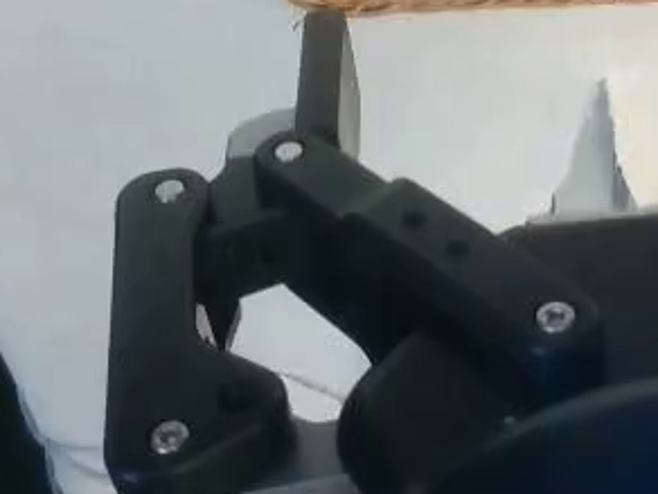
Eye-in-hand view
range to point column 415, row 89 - 69 cm.
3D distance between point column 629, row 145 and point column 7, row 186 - 34 cm.
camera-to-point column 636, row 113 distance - 69 cm.
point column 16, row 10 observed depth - 67 cm.
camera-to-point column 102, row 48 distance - 68 cm.
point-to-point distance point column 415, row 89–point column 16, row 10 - 20 cm.
